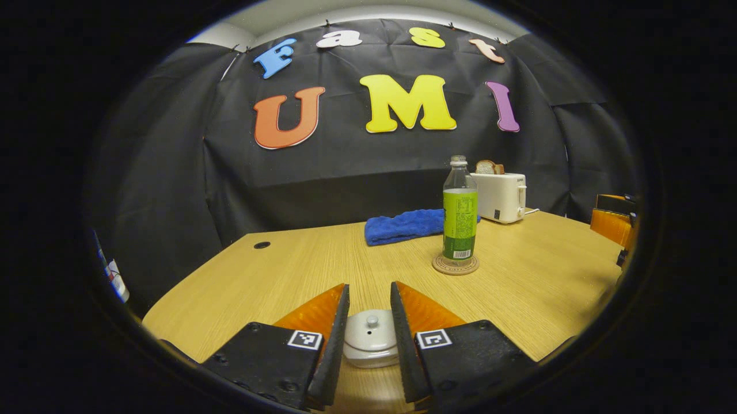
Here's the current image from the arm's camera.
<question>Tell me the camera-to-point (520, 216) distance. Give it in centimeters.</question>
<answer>40.2cm</answer>
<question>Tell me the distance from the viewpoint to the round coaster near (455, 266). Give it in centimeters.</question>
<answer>27.4cm</answer>
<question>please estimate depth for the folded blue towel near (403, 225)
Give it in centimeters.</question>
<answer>48.5cm</answer>
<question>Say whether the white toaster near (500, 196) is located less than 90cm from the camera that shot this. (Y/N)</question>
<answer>Y</answer>
